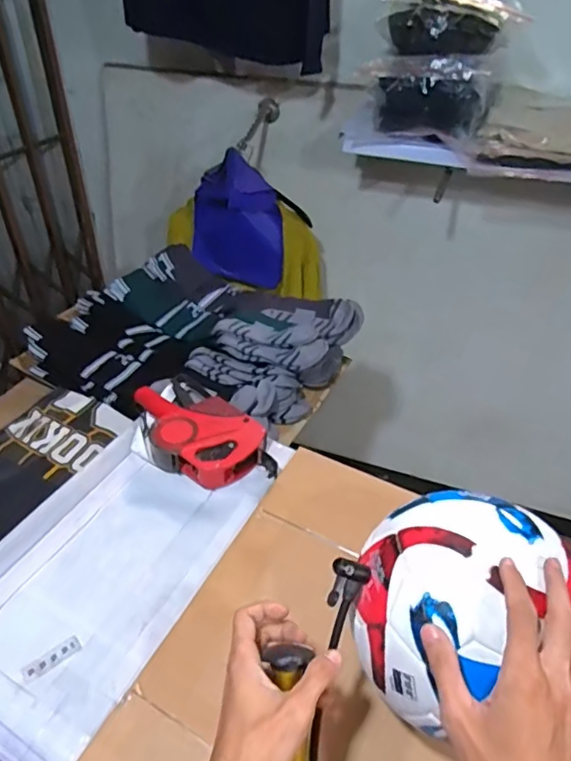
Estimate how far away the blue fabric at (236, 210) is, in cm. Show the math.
Edge pixels: (235, 148), (230, 280)
True size ≈ 34.7 cm
Apparent size = √((235 - 230)² + (280 - 148)²) = 132 px
Focal length ≈ 540 px
Depth = focal length × true size / apparent size = 540 × 34.7 / 132 = 142.0 cm
